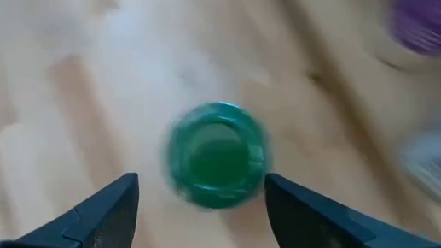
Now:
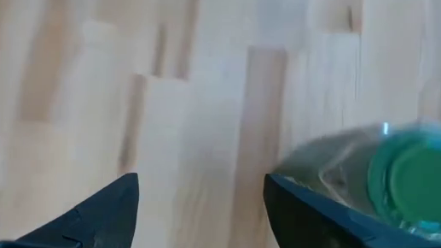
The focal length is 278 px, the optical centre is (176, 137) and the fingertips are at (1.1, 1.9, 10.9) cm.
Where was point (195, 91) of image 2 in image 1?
[33, 130]
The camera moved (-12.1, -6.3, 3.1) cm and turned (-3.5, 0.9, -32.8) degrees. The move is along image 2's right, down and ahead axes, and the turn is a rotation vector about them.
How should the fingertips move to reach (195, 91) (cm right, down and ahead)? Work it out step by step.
Match in image 1: (33, 130)
Lens distortion: small
With the camera's turn undone = (33, 130) rotated by (3.5, -0.9, 32.8) degrees = (58, 34)
Parallax in x = 58 - 195 = -137 px
Pixels from centre = 58 - 176 = -118 px
Depth = (focal length × move right - pixels from centre × move ahead) / parallax = (278 × (-12.1) - (-118) × 3.1) / (-137) = (-3363.8 - (-365.8)) / (-137) = -2998 / (-137) = 21.9 cm
Right of the camera = (x - centre x) × depth / focal length = (195 - 176) × 21.9 / 278 = 1.5 cm
Down from the camera = (y - centre y) × depth / focal length = (91 - 137) × 21.9 / 278 = -3.6 cm
From the fingertips = (right, down, depth) - fingertips = (1.5, -3.6, 21.9) - (1.1, 1.9, 10.9) = (0.4, -5.5, 11.0) cm
Between the fingers? no
